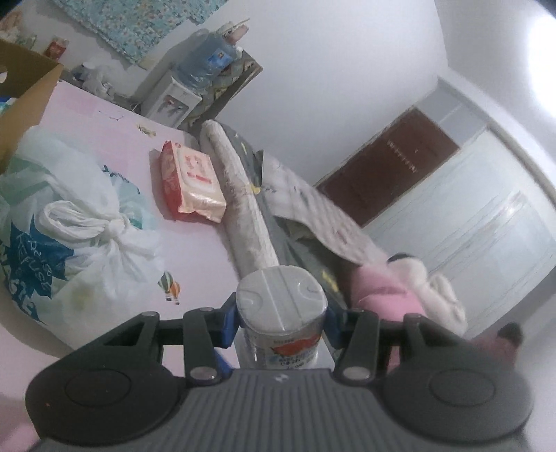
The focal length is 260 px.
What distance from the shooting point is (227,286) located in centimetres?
42.1

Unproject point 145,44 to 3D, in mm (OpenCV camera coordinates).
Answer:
(-881, -1232, 1156)

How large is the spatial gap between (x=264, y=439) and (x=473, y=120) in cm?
344.7

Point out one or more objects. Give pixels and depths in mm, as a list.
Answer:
- rolled blanket [240,209]: 503 mm
- seasoning bottle [282,306]: 115 mm
- pink bed sheet [104,132]: 400 mm

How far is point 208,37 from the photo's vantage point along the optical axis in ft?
4.061

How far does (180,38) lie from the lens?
1.247 meters

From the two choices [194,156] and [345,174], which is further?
[345,174]

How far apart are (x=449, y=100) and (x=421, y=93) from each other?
39.0 cm

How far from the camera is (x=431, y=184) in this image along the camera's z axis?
2.430 metres

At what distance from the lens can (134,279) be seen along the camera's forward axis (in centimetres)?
21.4

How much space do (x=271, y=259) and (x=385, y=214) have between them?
2458 millimetres

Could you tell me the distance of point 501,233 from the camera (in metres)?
1.974

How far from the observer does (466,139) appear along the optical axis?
2.255 metres

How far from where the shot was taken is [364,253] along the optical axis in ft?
2.983

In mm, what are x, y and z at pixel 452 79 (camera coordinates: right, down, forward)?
(2134, -1943, 2256)

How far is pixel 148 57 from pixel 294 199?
1514mm

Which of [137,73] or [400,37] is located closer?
[137,73]

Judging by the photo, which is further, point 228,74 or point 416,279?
point 228,74
